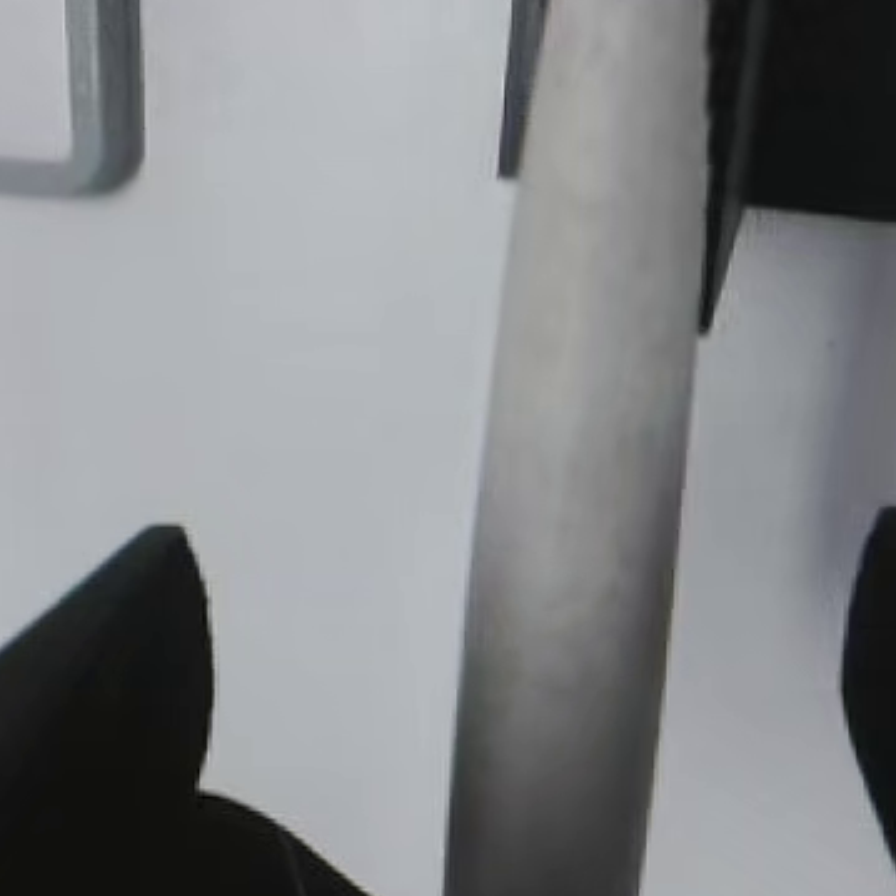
lateral correction for the board located at (852, 36): Right.
the knife located at (590, 310) sideways correction: 0.5 cm right.
the board located at (852, 36) along-axis offset from the gripper tips: 12.5 cm.
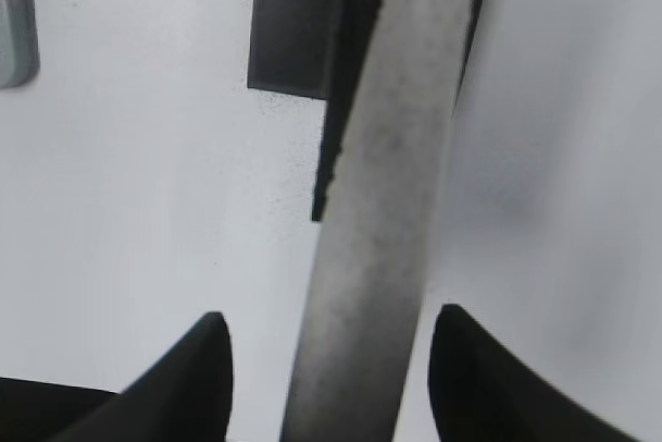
the handle sideways correction: 0.4 cm right.
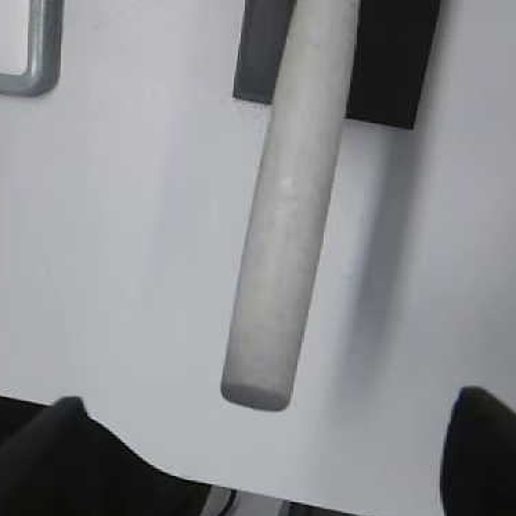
the handle located at (282, 208) sideways correction: 0.4 cm right.
